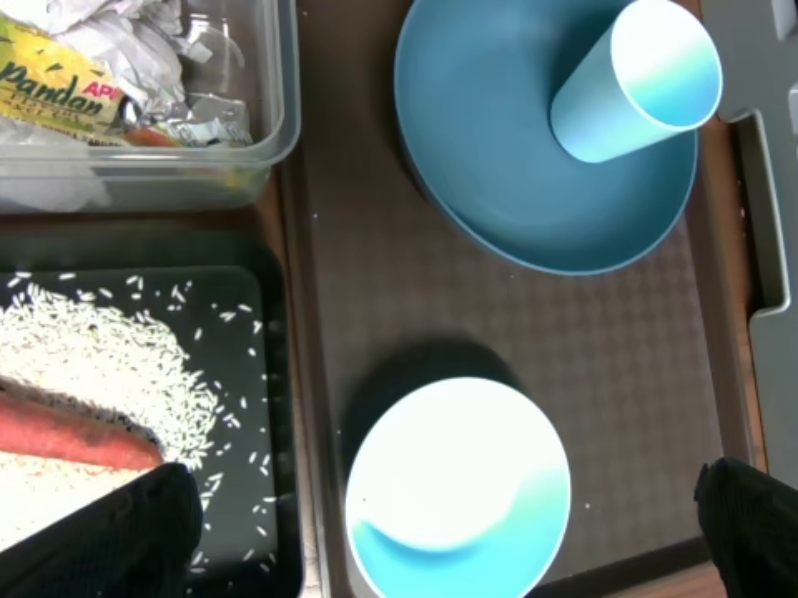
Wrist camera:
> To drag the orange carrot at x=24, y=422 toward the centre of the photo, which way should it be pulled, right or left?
right
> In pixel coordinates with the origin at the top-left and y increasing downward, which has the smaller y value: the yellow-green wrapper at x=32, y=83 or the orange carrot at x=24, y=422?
the yellow-green wrapper
